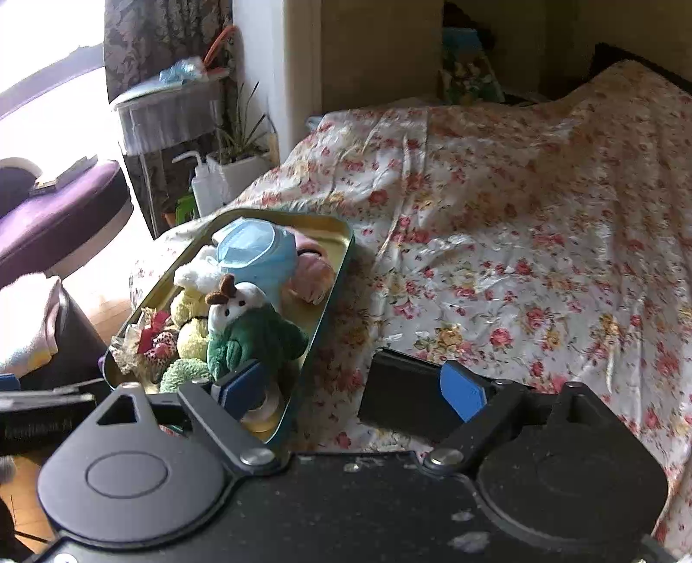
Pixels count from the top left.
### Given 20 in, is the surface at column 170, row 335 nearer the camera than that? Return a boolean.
true

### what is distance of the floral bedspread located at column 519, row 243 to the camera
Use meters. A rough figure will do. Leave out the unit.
0.40

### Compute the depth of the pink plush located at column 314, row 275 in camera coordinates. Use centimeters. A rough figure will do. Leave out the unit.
32

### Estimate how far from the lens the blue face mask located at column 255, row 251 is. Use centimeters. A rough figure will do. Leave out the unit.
29

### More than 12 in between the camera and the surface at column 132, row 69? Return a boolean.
true

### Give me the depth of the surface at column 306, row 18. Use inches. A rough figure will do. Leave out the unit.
16

